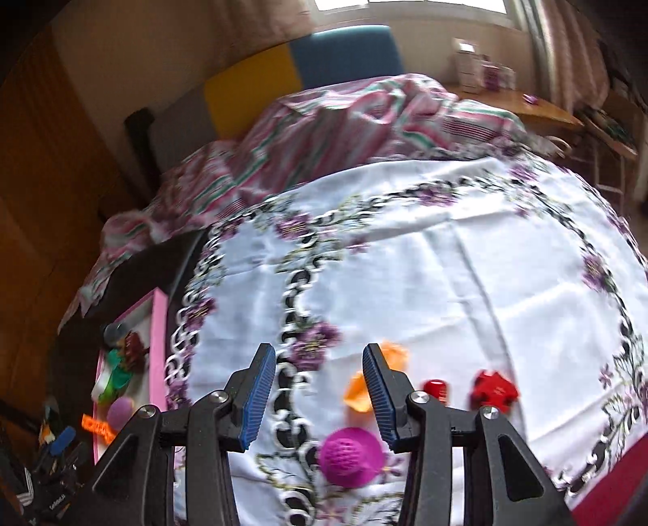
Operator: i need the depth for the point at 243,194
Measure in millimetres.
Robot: approx. 621 mm
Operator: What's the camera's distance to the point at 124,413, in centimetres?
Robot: approx. 23.4 cm
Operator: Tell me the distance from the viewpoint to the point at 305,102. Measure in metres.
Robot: approx. 0.582 m
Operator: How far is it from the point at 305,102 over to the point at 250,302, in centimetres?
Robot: approx. 60.8 cm
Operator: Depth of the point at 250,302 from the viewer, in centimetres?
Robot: approx. 32.2 cm
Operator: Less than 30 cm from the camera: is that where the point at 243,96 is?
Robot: no
